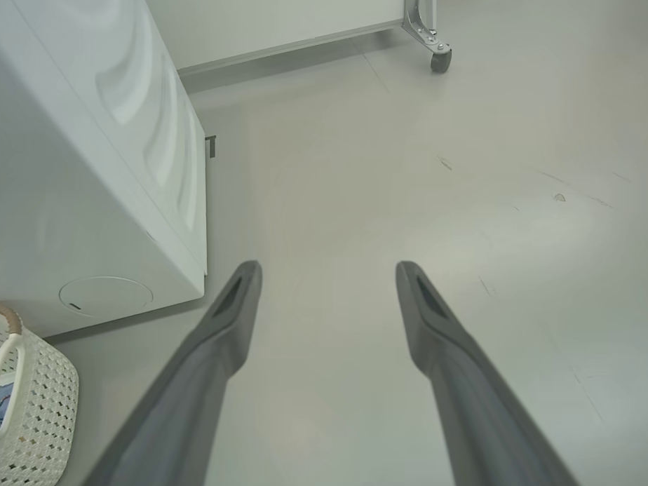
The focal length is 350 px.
Determine whether the basket at (41, 380) is located at a distance greater than 80 centimeters from the camera. Answer: No
distance camera point (316, 346)
Use cm. Answer: 46.7
Estimate the distance between the camera and point (175, 53). Use cm. Answer: 80.4
